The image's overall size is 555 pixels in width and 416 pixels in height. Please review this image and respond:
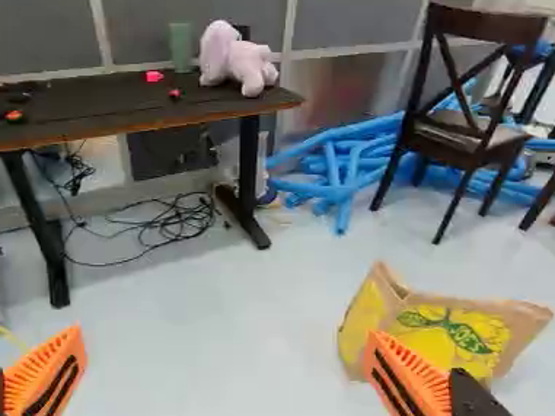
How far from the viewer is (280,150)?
2165mm

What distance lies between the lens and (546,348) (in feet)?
4.25

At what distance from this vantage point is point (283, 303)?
4.382ft

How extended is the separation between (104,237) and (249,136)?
0.83m

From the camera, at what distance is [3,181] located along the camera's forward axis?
1451mm

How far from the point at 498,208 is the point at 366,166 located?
2.452ft

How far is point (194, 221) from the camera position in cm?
174.0

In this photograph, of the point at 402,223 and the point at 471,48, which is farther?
the point at 471,48

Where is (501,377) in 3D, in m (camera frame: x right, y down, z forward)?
(0.668, 0.511, 1.073)

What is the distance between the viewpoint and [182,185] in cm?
192.6

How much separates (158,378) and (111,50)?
1.28 meters

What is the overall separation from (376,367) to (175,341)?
1102 millimetres

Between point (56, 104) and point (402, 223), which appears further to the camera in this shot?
point (402, 223)

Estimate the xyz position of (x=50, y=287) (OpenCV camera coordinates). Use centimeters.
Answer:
(-88.3, 30.1, 121.7)

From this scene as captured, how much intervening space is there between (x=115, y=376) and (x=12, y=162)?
756 mm

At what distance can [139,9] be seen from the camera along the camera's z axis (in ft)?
4.68

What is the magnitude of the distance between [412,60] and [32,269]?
2394 mm

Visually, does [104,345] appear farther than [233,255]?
No

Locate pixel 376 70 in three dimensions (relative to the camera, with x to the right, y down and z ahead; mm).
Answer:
(556, -780, 2278)

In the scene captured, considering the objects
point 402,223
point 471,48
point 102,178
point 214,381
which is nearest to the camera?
point 214,381

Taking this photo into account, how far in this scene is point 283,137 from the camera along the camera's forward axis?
2.13 m

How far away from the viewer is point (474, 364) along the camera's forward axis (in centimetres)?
106.7

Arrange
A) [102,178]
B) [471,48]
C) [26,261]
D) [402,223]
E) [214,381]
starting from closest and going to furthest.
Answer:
[214,381] → [26,261] → [102,178] → [402,223] → [471,48]
